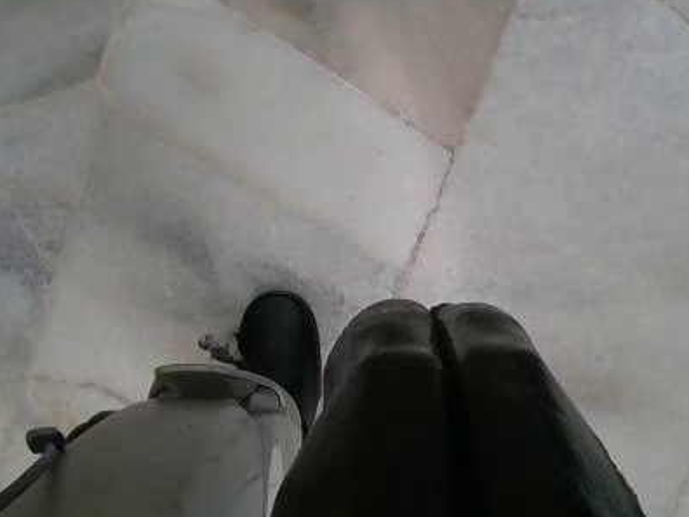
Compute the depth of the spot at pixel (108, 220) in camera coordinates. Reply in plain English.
I'd estimate 62.5 cm.
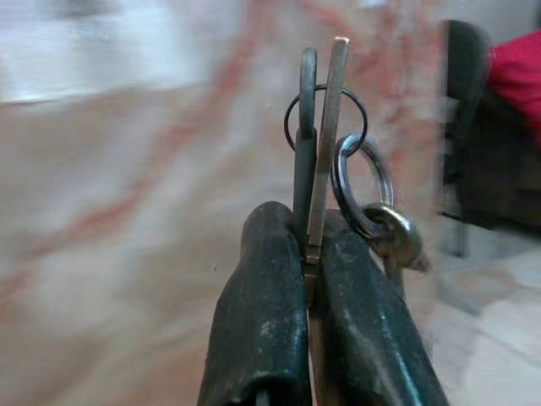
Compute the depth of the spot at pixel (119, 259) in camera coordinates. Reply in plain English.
I'd estimate 20.7 cm.
